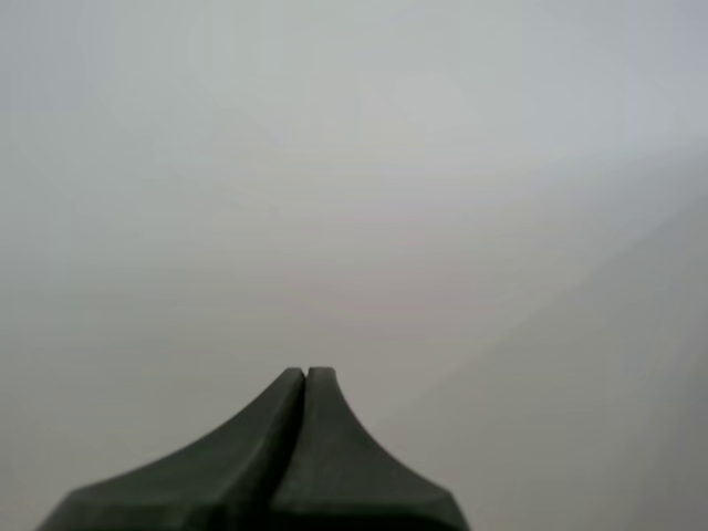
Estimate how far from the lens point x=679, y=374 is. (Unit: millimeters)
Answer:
449
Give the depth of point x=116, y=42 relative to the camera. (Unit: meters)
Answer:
0.426
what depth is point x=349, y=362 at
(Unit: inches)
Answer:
18.1
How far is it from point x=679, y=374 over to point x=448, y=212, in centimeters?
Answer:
30.0
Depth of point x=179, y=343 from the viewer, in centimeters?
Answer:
46.2
